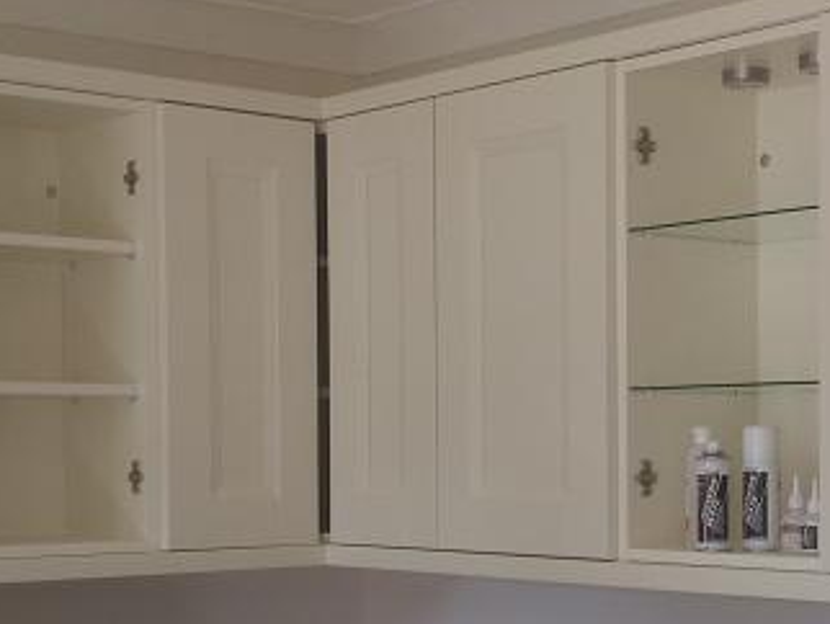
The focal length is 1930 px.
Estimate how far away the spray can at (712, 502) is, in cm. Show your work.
Opposite edges: (712, 438), (713, 551)
True size ≈ 16.6 cm
Size in pixels = √((713 − 712)² + (551 − 438)²) = 113 px
Depth = focal length × true size ÷ size in pixels = 1930 × 16.6 ÷ 113 = 283.5 cm
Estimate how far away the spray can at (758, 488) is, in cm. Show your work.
Opposite edges: (757, 425), (759, 551)
True size ≈ 18.2 cm
Size in pixels = √((759 − 757)² + (551 − 425)²) = 126 px
Depth = focal length × true size ÷ size in pixels = 1930 × 18.2 ÷ 126 = 278.8 cm
